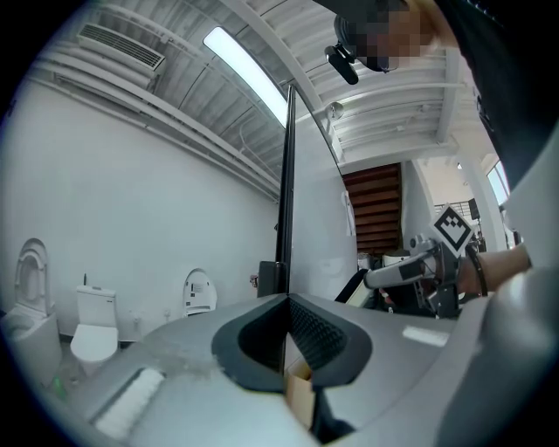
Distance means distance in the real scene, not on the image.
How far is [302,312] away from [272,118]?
1.861m

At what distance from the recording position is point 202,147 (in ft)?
4.661

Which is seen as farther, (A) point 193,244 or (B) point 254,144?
(B) point 254,144

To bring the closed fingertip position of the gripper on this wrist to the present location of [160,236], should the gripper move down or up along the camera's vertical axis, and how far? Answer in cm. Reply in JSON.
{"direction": "down", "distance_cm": 6.4}

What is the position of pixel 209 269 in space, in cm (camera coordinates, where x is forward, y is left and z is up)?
(146.2, 89.9, -55.2)

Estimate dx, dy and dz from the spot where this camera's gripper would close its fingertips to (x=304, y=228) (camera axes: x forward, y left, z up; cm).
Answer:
(12.5, -3.3, 4.7)

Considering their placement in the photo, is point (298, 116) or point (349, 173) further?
point (349, 173)

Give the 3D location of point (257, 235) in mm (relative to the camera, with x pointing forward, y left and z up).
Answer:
(2233, 426, -181)

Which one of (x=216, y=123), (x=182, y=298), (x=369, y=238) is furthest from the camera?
(x=369, y=238)

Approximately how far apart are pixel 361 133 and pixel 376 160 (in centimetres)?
42.8

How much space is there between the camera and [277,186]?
238.7cm

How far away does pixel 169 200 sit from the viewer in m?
1.187

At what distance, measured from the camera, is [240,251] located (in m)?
1.905

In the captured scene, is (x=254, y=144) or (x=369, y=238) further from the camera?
(x=369, y=238)

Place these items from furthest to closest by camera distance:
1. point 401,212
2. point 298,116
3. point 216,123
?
point 401,212 → point 216,123 → point 298,116

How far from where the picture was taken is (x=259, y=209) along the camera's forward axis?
236.8 cm

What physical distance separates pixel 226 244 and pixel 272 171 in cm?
144.2

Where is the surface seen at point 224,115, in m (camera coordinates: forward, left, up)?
(1.331, 0.748, 1.415)

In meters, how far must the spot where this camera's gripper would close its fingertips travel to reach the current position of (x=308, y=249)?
0.137

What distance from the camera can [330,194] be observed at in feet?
1.484

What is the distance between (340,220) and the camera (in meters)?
0.549

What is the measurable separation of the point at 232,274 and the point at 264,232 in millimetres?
937

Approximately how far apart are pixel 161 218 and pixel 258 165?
1581 millimetres

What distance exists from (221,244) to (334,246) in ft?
5.272

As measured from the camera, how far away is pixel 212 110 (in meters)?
1.244

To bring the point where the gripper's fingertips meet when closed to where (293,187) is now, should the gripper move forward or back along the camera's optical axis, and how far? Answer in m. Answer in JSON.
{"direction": "forward", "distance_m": 0.105}

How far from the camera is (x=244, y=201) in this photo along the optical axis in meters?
2.106
